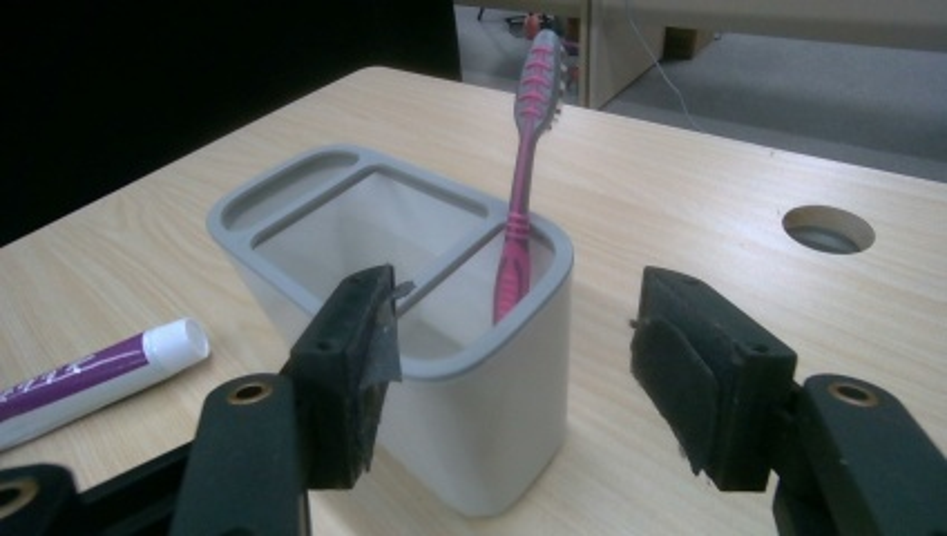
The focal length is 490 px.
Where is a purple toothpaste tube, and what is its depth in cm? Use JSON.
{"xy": [56, 396], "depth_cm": 26.2}
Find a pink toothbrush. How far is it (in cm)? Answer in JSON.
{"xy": [514, 269], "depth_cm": 16.9}
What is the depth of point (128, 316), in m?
0.338
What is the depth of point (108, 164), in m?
0.701
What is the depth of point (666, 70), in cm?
200.1
